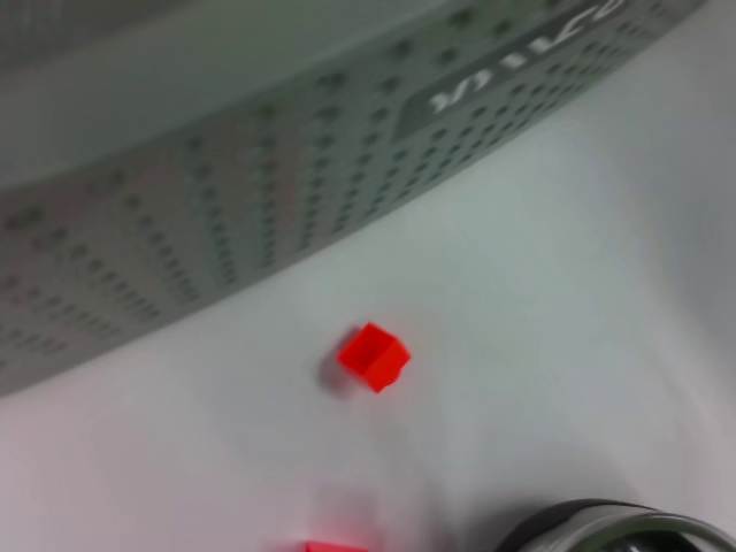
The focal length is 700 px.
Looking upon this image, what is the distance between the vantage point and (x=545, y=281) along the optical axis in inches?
8.95

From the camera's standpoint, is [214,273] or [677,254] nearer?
[214,273]

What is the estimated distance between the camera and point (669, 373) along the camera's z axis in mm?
227

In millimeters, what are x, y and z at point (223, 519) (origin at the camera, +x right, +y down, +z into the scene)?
(-39, 68, 200)

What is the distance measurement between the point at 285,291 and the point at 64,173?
141 mm

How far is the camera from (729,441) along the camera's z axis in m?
0.226

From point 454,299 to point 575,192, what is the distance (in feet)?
0.184

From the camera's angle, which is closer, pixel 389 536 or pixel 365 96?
pixel 365 96

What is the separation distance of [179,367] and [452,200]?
100 millimetres

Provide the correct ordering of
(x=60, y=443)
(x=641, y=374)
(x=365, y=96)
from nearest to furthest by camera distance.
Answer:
1. (x=365, y=96)
2. (x=60, y=443)
3. (x=641, y=374)

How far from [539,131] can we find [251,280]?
0.374ft

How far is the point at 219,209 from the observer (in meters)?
0.115

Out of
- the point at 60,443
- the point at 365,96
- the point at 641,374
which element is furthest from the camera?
the point at 641,374

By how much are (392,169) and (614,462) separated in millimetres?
127

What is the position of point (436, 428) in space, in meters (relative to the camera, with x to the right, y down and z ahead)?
(0.023, 0.045, 0.214)

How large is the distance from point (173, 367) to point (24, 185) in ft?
0.457

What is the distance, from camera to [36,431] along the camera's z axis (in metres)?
0.198

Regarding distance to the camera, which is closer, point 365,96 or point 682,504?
point 365,96

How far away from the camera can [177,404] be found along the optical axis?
0.671 ft

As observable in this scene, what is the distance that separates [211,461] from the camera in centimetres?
20.3

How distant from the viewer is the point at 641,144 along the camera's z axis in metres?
0.241

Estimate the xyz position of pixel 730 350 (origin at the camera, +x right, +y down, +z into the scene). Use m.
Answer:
(0.121, 0.023, 0.232)

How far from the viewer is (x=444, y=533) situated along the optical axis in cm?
20.8
